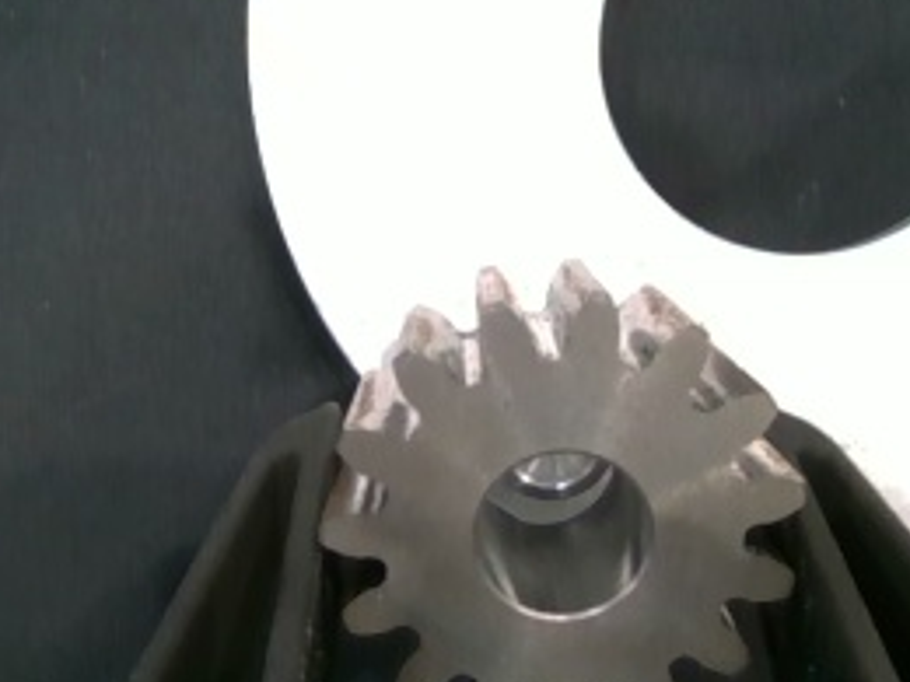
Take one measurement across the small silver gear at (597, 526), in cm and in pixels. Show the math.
Real size ≈ 3.9 cm
Endpoints: (352, 410), (750, 600)
Apparent size = sqrt((750 - 352)^2 + (600 - 410)^2) = 441 px
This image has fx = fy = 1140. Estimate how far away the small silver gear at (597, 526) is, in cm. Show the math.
Distance from the camera = focal length * real size / apparent size = 1140 * 3.9 / 441 = 10.1 cm
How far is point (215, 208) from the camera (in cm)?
15.0
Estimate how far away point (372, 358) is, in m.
0.137
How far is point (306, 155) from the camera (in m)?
0.138
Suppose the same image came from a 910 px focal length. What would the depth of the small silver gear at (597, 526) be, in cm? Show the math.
Distance from the camera = focal length * real size / apparent size = 910 * 3.9 / 441 = 8.0 cm
